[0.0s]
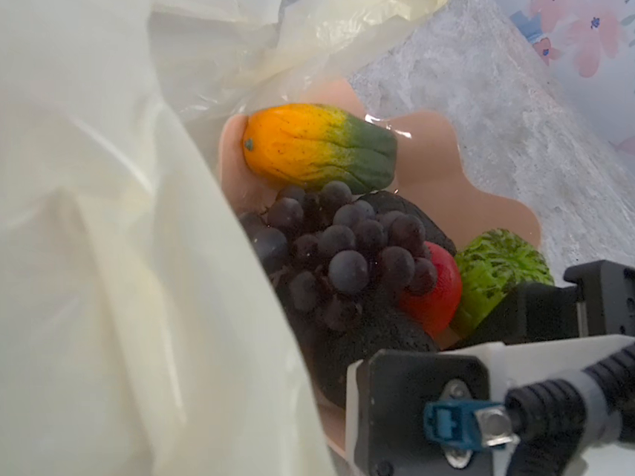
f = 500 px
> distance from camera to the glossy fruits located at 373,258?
23.3 centimeters.
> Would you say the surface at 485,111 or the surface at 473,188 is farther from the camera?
The surface at 485,111.
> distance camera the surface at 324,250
23.2 centimeters.
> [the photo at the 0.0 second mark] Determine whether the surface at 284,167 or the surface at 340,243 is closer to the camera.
The surface at 340,243.
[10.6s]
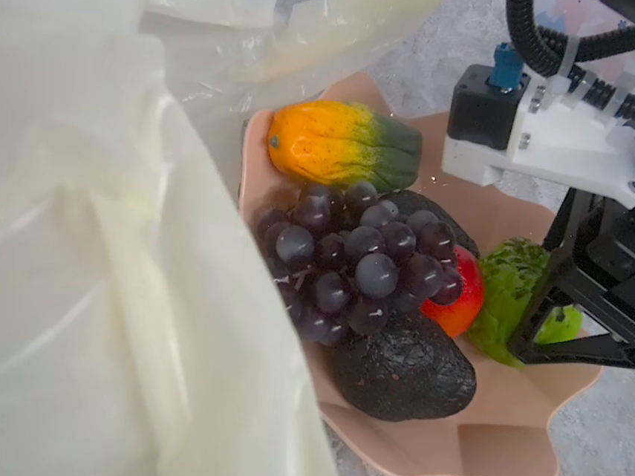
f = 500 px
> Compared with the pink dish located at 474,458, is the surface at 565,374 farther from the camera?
Yep.
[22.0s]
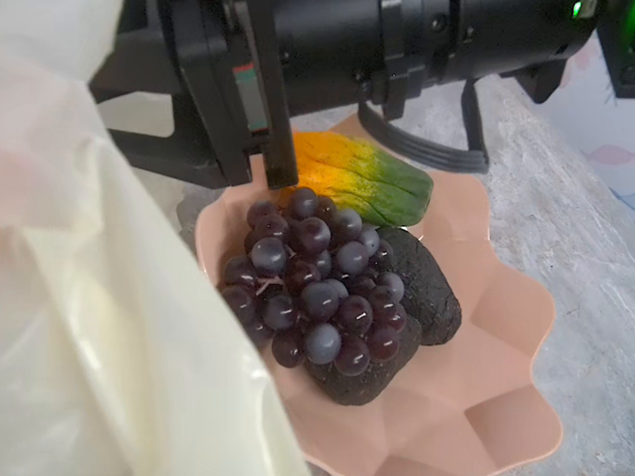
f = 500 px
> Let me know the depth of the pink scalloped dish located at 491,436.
30.1 centimeters.
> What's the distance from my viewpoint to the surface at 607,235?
57.9 centimeters.
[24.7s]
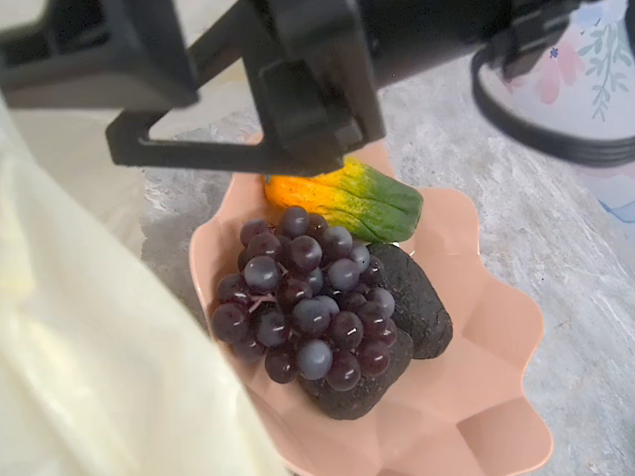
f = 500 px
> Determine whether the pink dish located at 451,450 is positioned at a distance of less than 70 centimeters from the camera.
Yep.
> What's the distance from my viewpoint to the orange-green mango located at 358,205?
33.4 centimeters.
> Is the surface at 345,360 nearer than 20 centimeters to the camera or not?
Nope.
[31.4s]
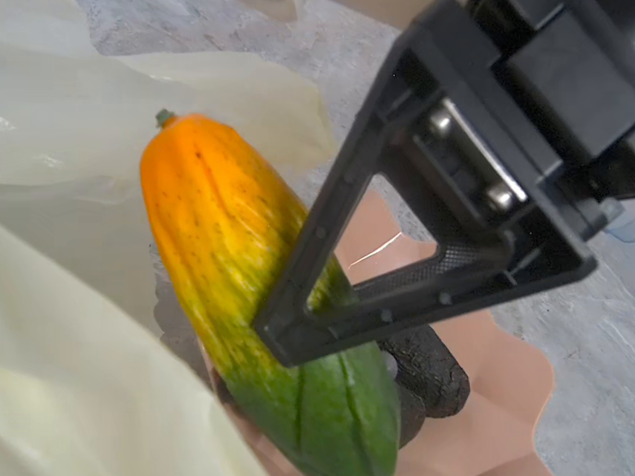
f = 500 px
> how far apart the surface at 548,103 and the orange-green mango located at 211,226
8.7 centimeters.
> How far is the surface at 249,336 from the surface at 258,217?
3.1 centimeters.
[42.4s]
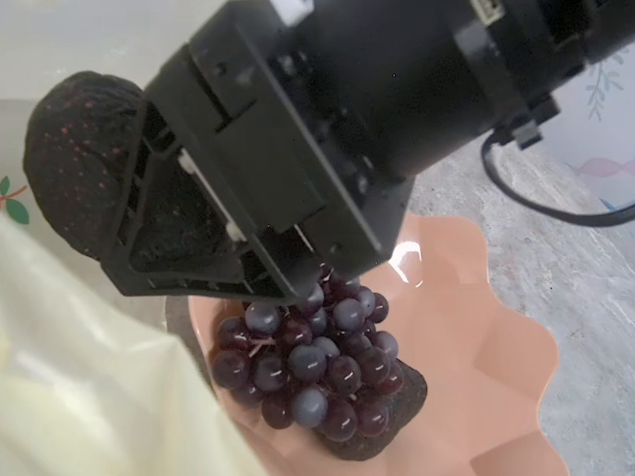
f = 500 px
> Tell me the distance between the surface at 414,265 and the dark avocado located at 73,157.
29.0 centimeters.
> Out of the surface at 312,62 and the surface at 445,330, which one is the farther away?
The surface at 445,330.
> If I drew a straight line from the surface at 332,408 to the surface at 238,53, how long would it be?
18.7 centimeters.
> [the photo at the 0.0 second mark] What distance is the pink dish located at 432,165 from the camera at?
39.0 centimeters.
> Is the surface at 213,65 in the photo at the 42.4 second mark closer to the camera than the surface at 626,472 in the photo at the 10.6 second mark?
Yep.
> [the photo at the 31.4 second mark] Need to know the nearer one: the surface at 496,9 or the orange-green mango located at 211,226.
The surface at 496,9.
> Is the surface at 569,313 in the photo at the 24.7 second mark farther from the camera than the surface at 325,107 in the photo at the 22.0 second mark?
Yep.
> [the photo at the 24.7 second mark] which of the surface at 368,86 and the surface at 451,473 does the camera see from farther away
The surface at 451,473.
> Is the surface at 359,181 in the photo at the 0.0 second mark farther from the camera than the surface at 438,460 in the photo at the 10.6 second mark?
Yep.
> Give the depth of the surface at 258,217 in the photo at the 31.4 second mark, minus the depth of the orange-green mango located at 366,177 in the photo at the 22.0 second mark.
-19.0 centimeters.
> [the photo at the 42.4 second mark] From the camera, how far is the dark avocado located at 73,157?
16.0 centimeters.
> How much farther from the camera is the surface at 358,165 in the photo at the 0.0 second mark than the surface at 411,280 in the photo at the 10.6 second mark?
8.7 centimeters.
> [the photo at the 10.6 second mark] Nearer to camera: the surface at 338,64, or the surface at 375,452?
The surface at 375,452.
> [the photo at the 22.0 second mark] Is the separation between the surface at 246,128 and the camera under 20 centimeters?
Yep.
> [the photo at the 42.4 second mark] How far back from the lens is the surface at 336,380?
24.5 centimeters.
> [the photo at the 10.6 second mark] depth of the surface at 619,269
21.3 centimeters.
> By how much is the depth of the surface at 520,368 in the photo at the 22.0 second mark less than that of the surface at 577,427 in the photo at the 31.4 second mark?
9.5 centimeters.
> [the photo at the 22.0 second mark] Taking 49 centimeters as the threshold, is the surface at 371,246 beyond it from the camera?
Nope.
